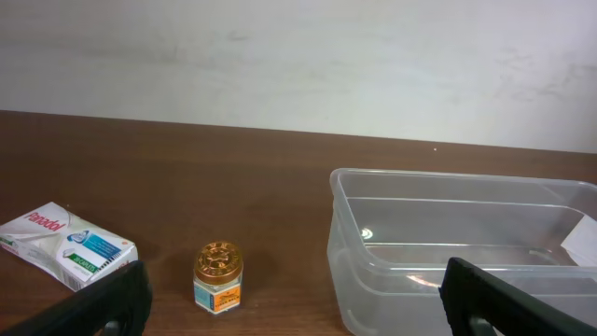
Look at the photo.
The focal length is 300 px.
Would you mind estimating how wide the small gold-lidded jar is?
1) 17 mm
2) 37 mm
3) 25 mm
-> 2
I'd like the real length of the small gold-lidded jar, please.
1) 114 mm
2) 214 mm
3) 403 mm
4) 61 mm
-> 4
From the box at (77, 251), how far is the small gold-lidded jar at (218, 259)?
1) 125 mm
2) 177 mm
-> 1
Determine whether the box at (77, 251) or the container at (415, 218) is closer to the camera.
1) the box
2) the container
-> 1
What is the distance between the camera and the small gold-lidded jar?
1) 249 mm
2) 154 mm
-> 1
